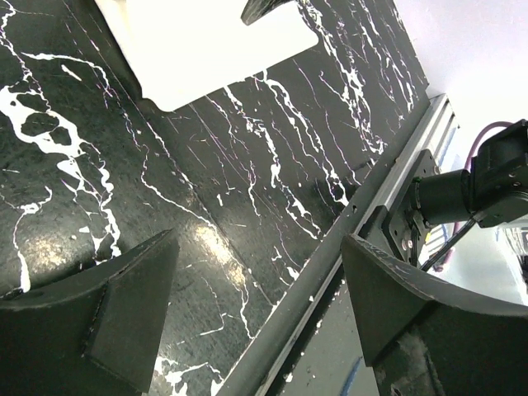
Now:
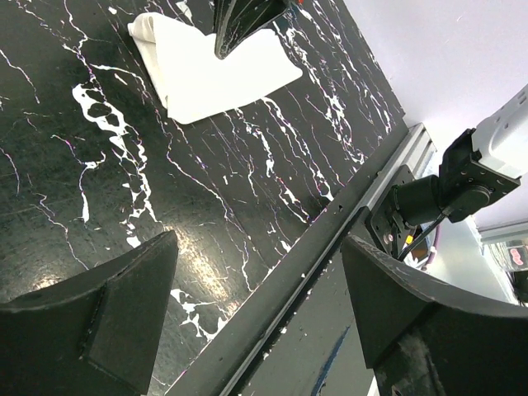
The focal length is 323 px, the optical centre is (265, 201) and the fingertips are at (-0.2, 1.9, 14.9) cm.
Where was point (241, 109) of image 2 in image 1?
[240, 99]
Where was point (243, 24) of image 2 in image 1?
out of view
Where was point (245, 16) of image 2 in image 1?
out of view
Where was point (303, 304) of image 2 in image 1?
[311, 341]
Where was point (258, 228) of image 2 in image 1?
[260, 256]
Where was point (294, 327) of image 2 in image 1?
[301, 371]
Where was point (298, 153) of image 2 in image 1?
[309, 150]
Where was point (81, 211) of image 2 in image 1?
[18, 279]
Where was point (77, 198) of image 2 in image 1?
[12, 261]
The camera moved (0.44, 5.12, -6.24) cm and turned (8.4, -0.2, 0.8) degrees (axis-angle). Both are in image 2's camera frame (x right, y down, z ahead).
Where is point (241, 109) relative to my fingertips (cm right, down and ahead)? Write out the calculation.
Match in image 1: (240, 99)
Lens distortion: small
With the camera's turn undone = (240, 99) rotated by (-8.4, 0.2, -0.8) degrees = (241, 149)
Disparity in y = 149 - 109 = 40 px
Pixels from centre = 149 - 201 = -52 px
Depth = (focal length * move down - pixels from centre * move ahead) / disparity = (323 * 5.12 - (-52) * (-6.24)) / 40 = (1653.76 - 324.48) / 40 = 1329.28 / 40 = 33.2 cm
Right of the camera = (x - centre x) * depth / focal length = (241 - 265) * 33.2 / 323 = -2.5 cm
Down from the camera = (y - centre y) * depth / focal length = (109 - 201) * 33.2 / 323 = -9.5 cm
From the fingertips = (right, down, depth) - fingertips = (-2.5, -9.5, 33.2) - (-0.2, 1.9, 14.9) = (-2.3, -11.4, 18.3) cm
Between the fingers? no
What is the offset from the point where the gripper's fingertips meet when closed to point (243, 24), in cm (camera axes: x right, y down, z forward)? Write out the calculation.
Match in image 1: out of view, so can't triangulate
Depth by eye ~ 28.8 cm
Right of the camera = (x - centre x) * depth / focal length = (243 - 265) * 28.8 / 323 = -2.0 cm
Down from the camera = (y - centre y) * depth / focal length = (24 - 201) * 28.8 / 323 = -15.8 cm
From the fingertips = (right, down, depth) - fingertips = (-2.0, -15.8, 28.8) - (-0.2, 1.9, 14.9) = (-1.8, -17.7, 13.9) cm
Between the fingers? no
